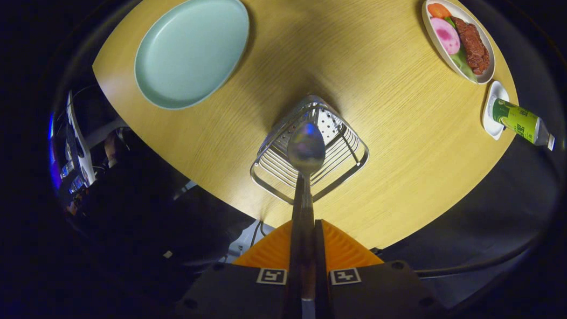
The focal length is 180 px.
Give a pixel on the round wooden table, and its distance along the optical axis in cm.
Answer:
(381,114), 21.3 cm

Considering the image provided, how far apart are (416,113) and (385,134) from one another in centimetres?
6.4

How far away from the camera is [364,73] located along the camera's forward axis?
0.187 meters

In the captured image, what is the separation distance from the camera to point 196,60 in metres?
0.196

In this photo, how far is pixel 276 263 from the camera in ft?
0.267

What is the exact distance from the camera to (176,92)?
0.739ft

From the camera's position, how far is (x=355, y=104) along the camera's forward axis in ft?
0.696

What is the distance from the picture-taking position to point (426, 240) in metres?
0.375

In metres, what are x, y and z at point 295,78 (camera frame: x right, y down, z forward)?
(0.012, -0.119, 0.205)

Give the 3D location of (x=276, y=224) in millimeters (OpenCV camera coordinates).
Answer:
(-17, 151, 339)

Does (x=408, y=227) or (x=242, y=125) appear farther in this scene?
(x=408, y=227)

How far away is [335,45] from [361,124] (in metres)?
0.132

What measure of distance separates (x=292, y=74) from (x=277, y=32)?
0.075 m

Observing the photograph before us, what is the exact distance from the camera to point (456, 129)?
0.640 feet

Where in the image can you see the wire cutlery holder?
(330, 125)

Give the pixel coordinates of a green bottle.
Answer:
(521, 123)

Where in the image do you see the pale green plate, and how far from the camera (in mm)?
[191, 50], 187 mm

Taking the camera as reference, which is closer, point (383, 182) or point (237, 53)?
point (237, 53)

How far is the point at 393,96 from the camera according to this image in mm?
196

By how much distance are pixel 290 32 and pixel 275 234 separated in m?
0.254
